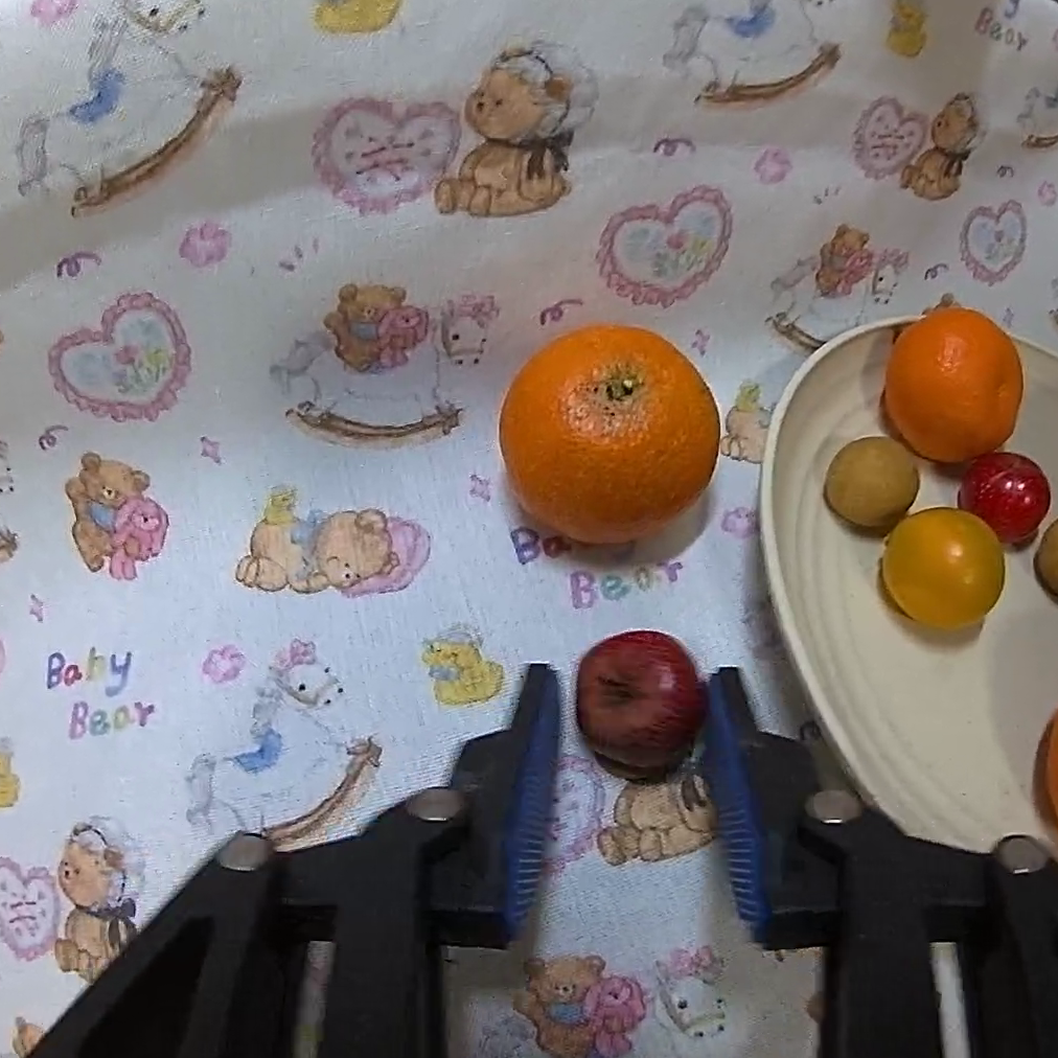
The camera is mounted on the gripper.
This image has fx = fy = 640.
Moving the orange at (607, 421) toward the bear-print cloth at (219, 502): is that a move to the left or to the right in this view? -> left
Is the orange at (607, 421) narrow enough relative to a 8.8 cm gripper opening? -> yes
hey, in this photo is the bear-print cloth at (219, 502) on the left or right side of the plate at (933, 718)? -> left
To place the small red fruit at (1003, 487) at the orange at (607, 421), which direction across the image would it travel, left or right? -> left
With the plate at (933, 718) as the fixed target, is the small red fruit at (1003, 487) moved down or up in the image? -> down
